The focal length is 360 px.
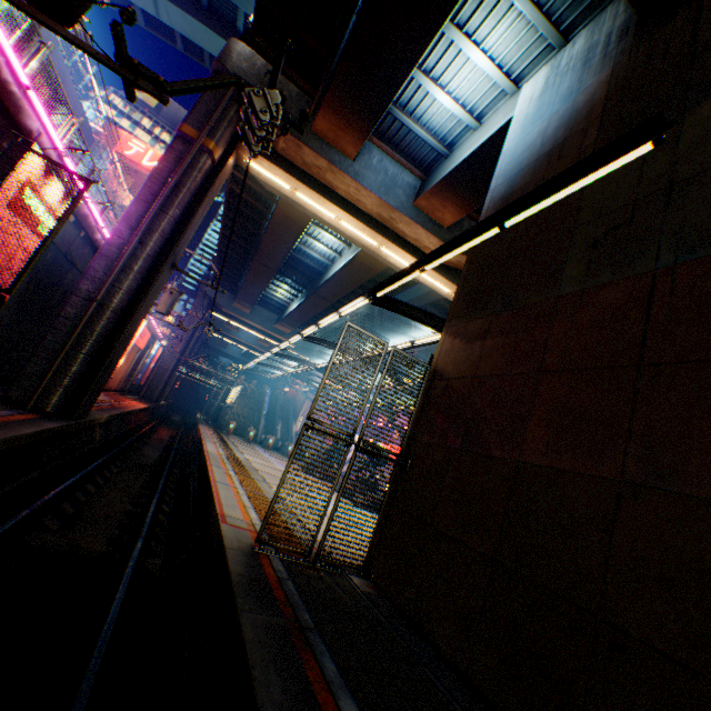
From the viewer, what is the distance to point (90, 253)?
13.5m

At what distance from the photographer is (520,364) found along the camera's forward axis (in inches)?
252

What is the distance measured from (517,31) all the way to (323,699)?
15.9m

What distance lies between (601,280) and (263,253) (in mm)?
25244

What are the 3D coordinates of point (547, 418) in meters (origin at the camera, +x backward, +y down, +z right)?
(-5.45, 0.96, 2.94)

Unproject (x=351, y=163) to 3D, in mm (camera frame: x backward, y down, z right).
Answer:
(-15523, -8368, -170)

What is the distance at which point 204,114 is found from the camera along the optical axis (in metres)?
13.7

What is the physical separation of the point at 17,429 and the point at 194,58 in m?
39.6

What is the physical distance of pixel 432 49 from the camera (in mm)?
12016

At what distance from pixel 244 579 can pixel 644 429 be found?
18.7 feet

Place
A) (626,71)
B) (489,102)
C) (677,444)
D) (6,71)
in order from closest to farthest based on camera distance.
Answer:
(677,444) → (6,71) → (626,71) → (489,102)

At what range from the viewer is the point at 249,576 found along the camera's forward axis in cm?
538

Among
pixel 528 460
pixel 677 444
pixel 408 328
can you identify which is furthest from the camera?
pixel 408 328

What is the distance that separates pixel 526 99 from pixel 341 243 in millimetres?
14798

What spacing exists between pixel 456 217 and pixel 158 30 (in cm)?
3629

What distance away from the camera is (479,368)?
7.32 m

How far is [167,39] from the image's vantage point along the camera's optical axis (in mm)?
32844

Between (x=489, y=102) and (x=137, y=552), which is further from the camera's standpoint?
(x=489, y=102)

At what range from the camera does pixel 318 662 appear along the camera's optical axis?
3898mm

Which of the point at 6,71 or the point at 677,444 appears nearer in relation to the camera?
the point at 677,444

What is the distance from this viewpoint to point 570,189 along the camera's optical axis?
4793 mm

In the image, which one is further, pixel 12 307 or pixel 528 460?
pixel 12 307

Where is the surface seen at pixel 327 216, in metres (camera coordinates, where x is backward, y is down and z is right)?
(-17.53, -6.88, -1.40)
